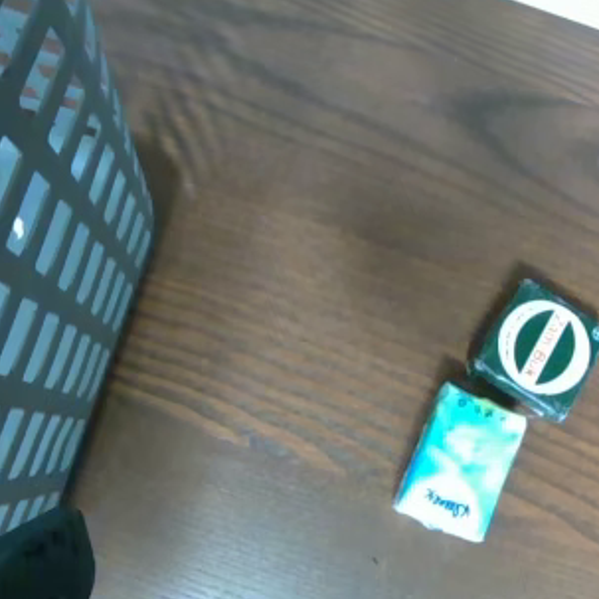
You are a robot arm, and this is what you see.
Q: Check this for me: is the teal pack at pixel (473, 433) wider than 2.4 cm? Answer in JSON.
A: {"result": true}
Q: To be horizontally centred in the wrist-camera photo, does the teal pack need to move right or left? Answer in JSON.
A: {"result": "left"}
